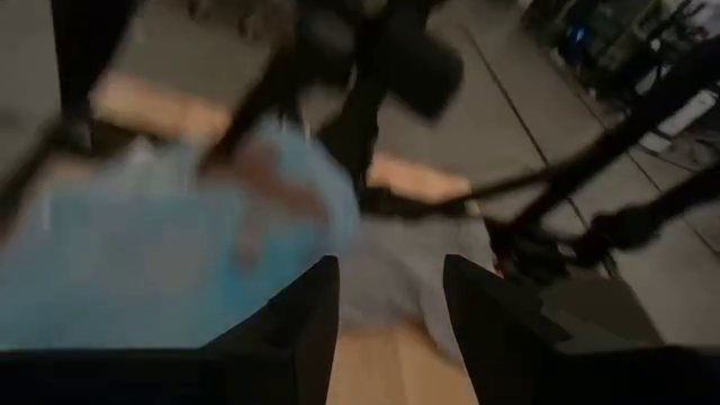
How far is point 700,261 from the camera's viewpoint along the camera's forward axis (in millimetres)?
2980

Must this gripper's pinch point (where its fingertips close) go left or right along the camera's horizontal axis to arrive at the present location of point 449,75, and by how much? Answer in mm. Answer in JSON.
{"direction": "right", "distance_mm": 26}

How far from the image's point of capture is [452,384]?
1.587 ft

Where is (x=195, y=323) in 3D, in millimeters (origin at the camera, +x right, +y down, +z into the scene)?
(-147, 103, 317)

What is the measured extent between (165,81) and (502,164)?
2147mm

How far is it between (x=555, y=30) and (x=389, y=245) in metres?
5.625

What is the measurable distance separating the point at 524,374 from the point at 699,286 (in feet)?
12.089

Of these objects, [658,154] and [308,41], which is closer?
[308,41]

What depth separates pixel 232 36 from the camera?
2.236 metres

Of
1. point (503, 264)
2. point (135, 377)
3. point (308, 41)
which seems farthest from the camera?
point (503, 264)

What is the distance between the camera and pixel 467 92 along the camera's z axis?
3141mm

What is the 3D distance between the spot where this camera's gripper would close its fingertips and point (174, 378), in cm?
7.9

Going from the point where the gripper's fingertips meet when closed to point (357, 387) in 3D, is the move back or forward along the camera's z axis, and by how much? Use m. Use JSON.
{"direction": "forward", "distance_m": 0.321}

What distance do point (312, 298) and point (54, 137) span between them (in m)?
0.553

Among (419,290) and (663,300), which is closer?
(419,290)

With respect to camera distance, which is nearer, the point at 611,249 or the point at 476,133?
the point at 611,249

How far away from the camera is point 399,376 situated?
46.0cm

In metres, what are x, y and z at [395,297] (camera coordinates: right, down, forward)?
(0.046, 0.127, 0.505)

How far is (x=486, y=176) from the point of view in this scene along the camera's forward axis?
7.878ft

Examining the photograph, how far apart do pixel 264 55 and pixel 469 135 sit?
151.2 cm

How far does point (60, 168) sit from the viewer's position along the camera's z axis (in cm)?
44.3

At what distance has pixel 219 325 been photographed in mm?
321

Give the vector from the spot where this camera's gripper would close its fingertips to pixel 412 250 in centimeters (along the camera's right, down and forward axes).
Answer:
(5.8, 4.2, 39.2)

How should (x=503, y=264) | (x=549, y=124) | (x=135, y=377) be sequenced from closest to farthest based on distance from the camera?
(x=135, y=377), (x=503, y=264), (x=549, y=124)

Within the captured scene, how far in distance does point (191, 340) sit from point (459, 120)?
270.9 cm

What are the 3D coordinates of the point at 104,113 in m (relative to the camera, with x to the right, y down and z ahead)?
(-0.368, -0.132, 0.513)

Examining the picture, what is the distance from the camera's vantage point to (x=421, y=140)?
7.792 ft
